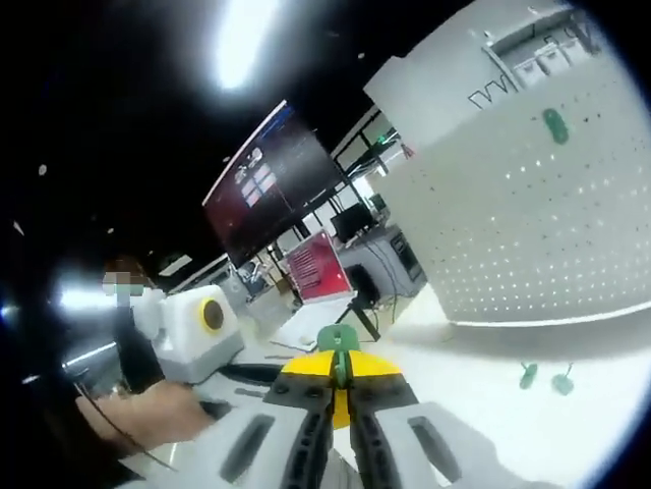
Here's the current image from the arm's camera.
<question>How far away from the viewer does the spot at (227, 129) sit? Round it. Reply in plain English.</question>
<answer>Estimated at 2.0 m.</answer>
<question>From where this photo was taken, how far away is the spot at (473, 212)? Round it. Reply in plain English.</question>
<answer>Looks like 0.3 m.</answer>
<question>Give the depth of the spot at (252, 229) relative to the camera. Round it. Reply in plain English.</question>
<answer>Estimated at 0.8 m.</answer>
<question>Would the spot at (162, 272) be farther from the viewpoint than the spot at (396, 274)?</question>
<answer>Yes.</answer>
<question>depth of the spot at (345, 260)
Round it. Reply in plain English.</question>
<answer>I'd say 3.0 m.</answer>
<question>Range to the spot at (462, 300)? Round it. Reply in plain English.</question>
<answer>Depth: 0.4 m.</answer>
